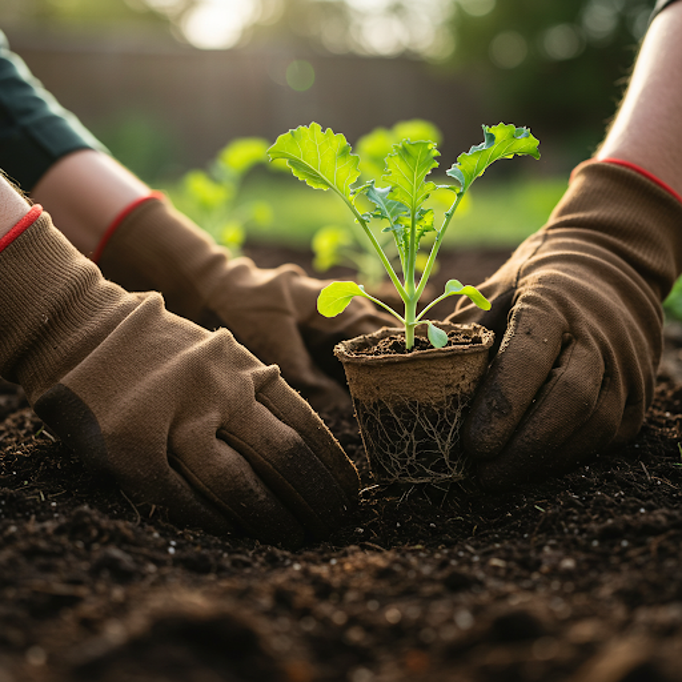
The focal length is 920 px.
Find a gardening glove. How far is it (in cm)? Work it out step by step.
Position in the image: (239, 299)
Endpoints: (113, 229), (342, 373)
Size in pixels = sqrt((342 - 113)**2 + (373 - 229)**2) = 271 px
Real size ~ 18.2 cm
Depth = focal length * real size / size in pixels = 920 * 18.2 / 271 = 61.8 cm
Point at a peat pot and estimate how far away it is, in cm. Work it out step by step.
Position in the image: (414, 400)
Endpoints: (404, 482), (424, 325)
Size in pixels = sqrt((424 - 404)**2 + (482 - 325)**2) = 158 px
Real size ~ 8.1 cm
Depth = focal length * real size / size in pixels = 920 * 8.1 / 158 = 47.2 cm
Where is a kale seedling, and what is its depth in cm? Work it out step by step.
Position in the image: (398, 205)
Endpoints: (268, 149), (489, 304)
Size in pixels = sqrt((489 - 268)**2 + (304 - 149)**2) = 270 px
Real size ~ 13.6 cm
Depth = focal length * real size / size in pixels = 920 * 13.6 / 270 = 46.3 cm
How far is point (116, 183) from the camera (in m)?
0.632
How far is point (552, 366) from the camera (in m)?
0.482
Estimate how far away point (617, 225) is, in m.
0.533
